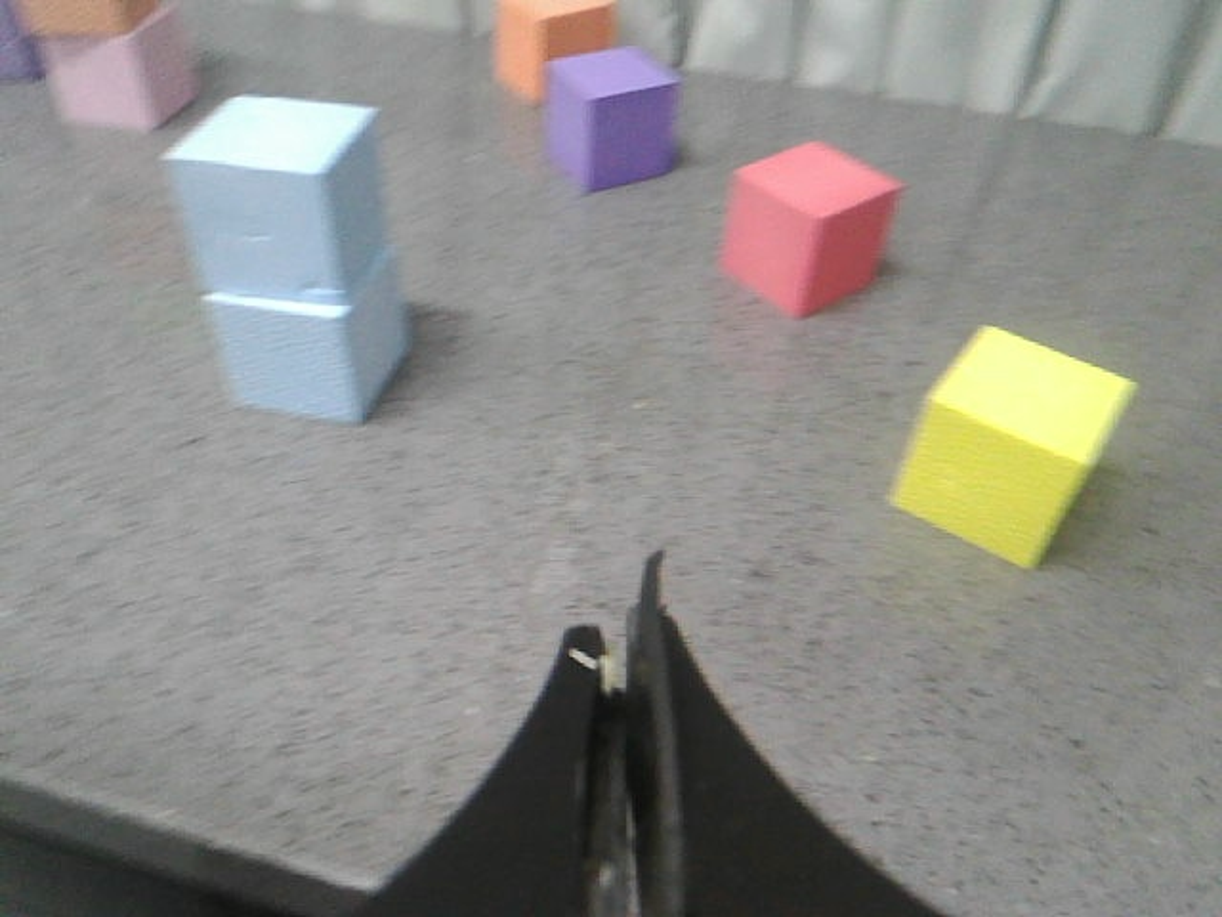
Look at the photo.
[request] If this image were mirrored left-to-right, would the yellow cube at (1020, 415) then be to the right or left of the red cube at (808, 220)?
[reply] left
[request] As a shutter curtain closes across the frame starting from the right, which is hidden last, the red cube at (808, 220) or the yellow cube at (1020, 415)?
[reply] the red cube
